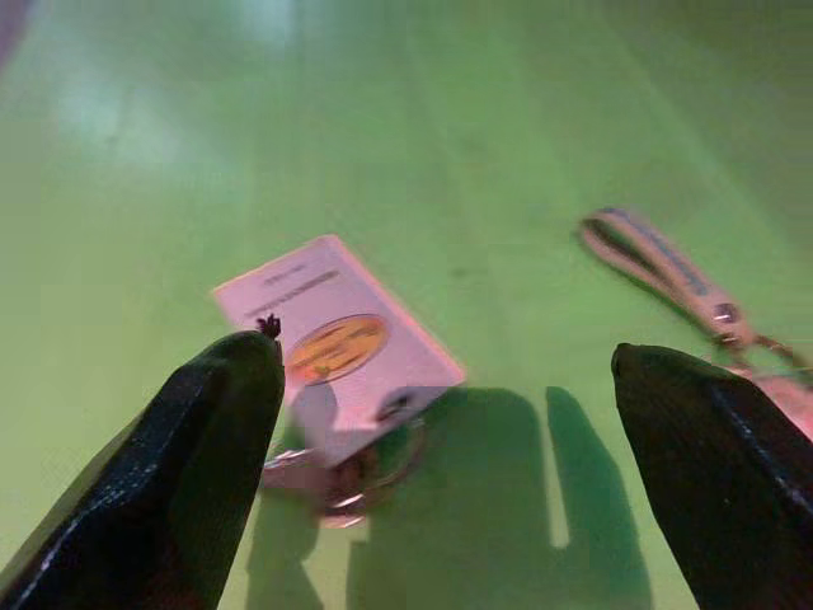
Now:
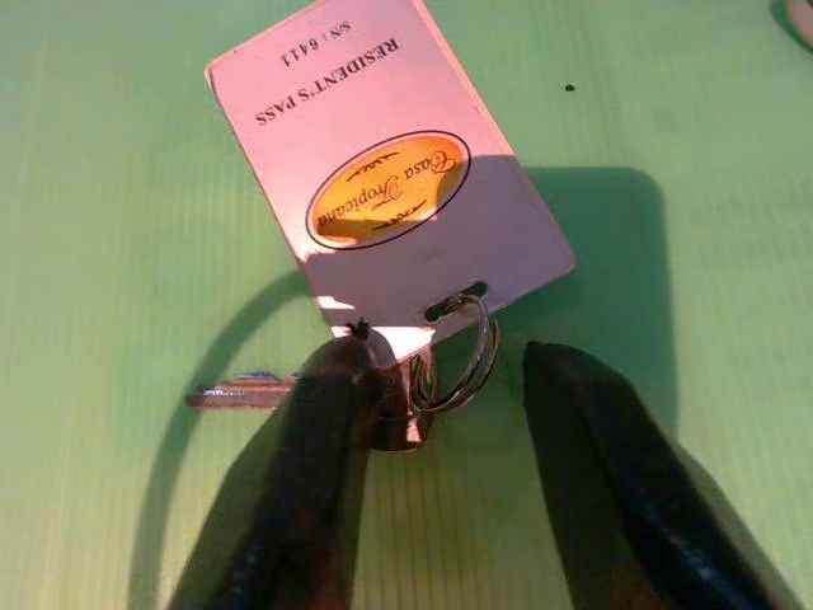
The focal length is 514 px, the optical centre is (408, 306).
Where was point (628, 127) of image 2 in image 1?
[498, 300]
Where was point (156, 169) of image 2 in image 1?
[170, 322]
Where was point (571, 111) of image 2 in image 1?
[461, 289]
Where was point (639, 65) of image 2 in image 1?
[503, 263]
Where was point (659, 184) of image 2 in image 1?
[520, 335]
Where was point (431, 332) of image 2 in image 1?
[371, 432]
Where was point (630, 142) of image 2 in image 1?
[500, 309]
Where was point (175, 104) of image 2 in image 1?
[189, 278]
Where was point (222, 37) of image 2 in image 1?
[227, 236]
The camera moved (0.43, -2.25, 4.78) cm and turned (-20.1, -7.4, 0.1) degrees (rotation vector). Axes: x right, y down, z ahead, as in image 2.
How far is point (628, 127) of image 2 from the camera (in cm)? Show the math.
In image 1: (498, 300)
Lens distortion: small
Without the rotation = (498, 300) rotated by (20.1, 7.4, -0.1) degrees = (578, 107)
Parallax in x = 578 - 628 = -50 px
Pixels from centre = 578 - 408 = 170 px
Depth = (focal length * move right - pixels from centre * move ahead) / parallax = (514 * 0.43 - 170 * 4.78) / (-50) = (221.02 - 812.6) / (-50) = -591.58 / (-50) = 11.8 cm
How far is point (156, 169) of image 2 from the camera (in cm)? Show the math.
In image 1: (170, 322)
Lens distortion: small
Without the rotation = (170, 322) rotated by (20.1, 7.4, -0.1) degrees = (237, 140)
Parallax in x = 237 - 156 = 81 px
Pixels from centre = 237 - 408 = -171 px
Depth = (focal length * move right - pixels from centre * move ahead) / parallax = (514 * 0.43 - (-171) * 4.78) / 81 = (221.02 - (-817.38)) / 81 = 1038.4 / 81 = 12.8 cm
